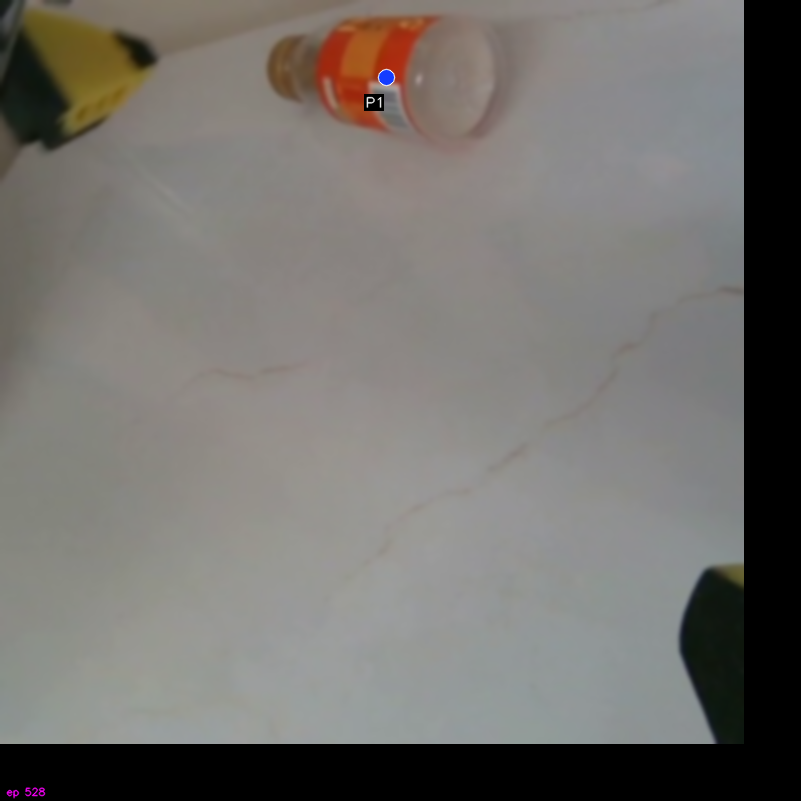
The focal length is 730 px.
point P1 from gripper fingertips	30.2 centimetres
